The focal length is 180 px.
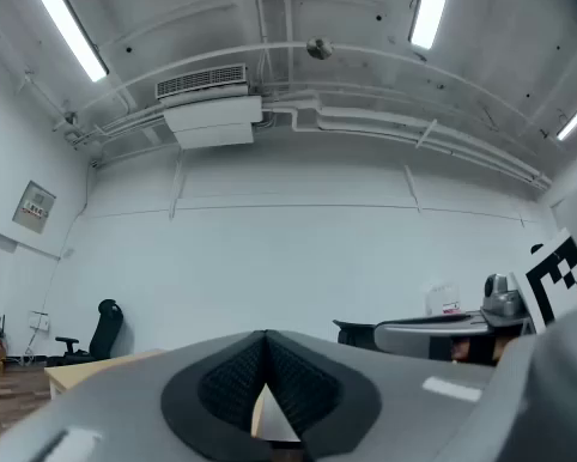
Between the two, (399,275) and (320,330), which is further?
(399,275)

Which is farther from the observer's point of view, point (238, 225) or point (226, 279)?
point (238, 225)

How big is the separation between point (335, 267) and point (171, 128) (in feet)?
7.167

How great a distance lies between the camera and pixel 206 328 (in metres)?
1.280

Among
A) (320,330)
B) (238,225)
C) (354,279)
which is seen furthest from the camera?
(238,225)

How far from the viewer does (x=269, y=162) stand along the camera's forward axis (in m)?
2.038

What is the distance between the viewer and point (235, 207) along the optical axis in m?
1.764

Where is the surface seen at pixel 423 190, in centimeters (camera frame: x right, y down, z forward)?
(166.2, -50.7, 198.3)

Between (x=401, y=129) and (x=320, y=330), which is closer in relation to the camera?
(x=320, y=330)

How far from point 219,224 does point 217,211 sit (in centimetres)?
15.9

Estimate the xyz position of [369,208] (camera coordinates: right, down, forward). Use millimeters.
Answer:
(841, -235, 1826)

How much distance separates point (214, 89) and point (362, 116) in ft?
4.645

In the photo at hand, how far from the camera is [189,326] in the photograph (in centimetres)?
127.6

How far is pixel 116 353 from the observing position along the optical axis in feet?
3.493

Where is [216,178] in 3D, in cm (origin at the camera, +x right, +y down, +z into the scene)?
(-81.4, -60.6, 192.3)

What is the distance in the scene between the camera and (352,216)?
1.781 m

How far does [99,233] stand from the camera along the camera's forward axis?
1.572m

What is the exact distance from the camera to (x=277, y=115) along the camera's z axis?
7.013ft

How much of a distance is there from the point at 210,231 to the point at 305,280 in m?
1.012

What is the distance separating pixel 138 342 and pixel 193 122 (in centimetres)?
225.7

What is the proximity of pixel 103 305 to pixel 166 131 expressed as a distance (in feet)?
7.591

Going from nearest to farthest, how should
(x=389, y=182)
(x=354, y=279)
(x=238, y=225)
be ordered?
(x=354, y=279)
(x=238, y=225)
(x=389, y=182)

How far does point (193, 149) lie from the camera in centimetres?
214.2
